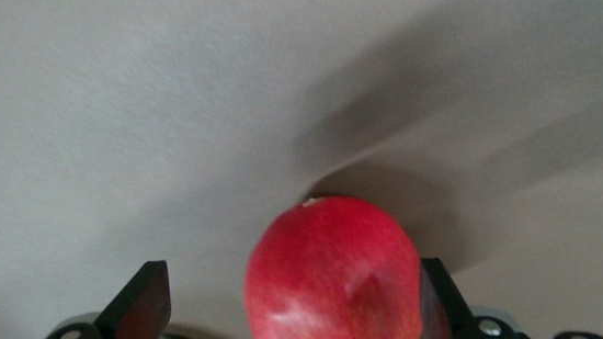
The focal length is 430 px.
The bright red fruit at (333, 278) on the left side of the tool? No.
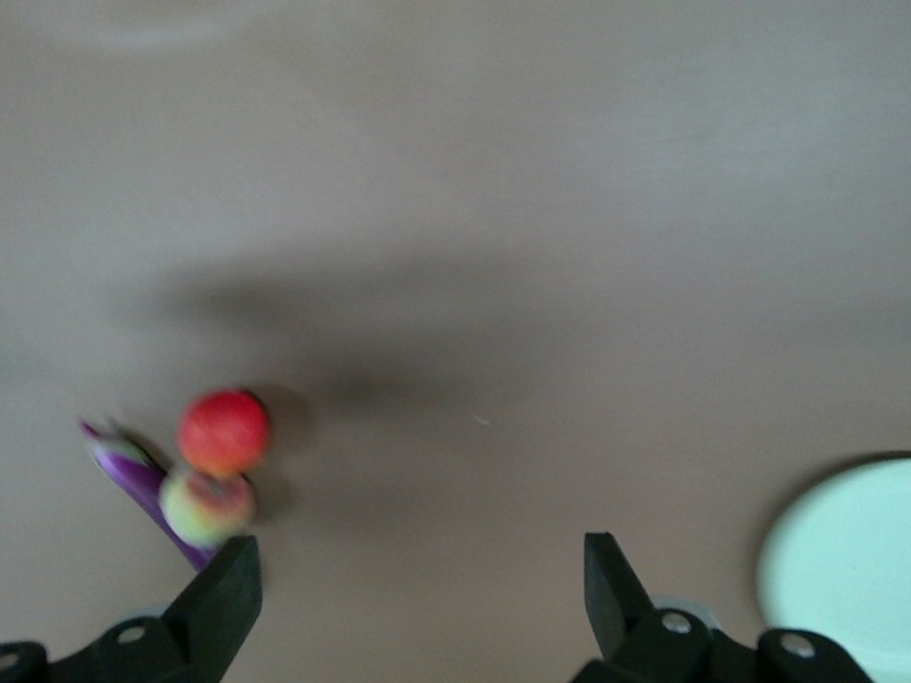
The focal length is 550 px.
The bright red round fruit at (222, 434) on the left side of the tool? Yes.
